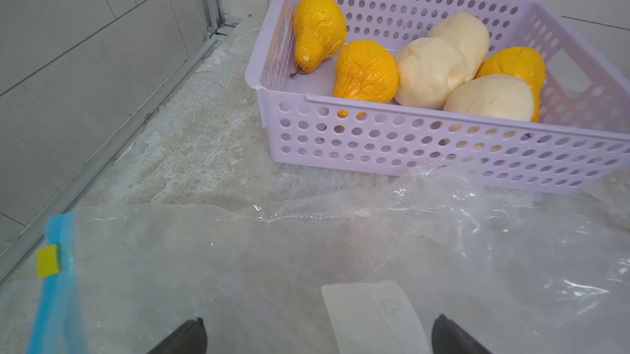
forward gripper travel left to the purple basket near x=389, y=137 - 14.2cm
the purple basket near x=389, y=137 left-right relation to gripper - Right
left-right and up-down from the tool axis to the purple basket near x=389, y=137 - Right 5.8cm, up 3.0cm
